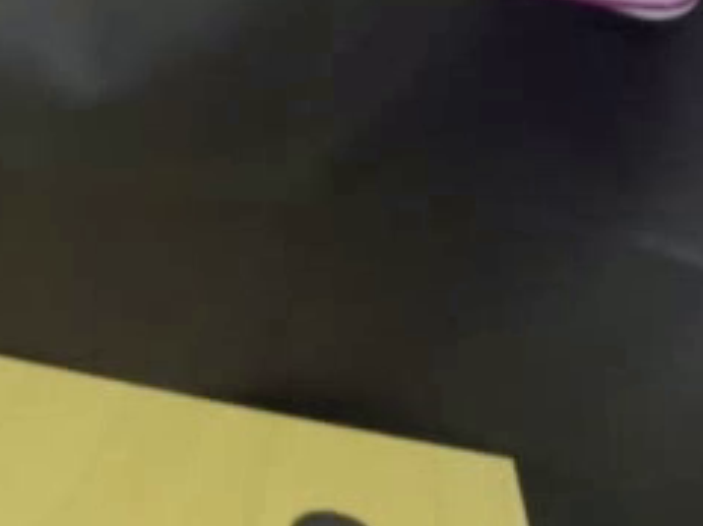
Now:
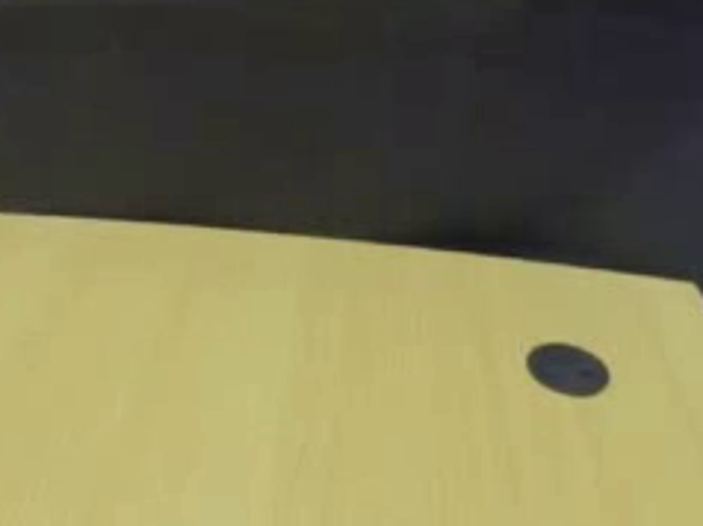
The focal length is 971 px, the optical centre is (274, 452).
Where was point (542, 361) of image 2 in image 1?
out of view
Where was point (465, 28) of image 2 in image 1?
[282, 195]
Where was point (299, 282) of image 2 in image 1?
[96, 435]
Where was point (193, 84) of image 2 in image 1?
[26, 234]
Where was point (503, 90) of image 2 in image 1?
[318, 258]
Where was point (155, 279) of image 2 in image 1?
out of view
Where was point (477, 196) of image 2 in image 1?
[289, 362]
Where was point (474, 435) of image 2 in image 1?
out of view
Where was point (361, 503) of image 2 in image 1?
out of view
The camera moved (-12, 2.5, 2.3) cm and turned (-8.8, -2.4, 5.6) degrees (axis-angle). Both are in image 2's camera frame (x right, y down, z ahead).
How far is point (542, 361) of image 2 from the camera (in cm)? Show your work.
Same point in image 1: out of view, so can't triangulate
Depth by eye ≈ 59.8 cm
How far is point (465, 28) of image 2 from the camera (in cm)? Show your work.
Same point in image 1: (282, 195)
Lens distortion: too large to triangulate
Depth by eye ≈ 58.9 cm
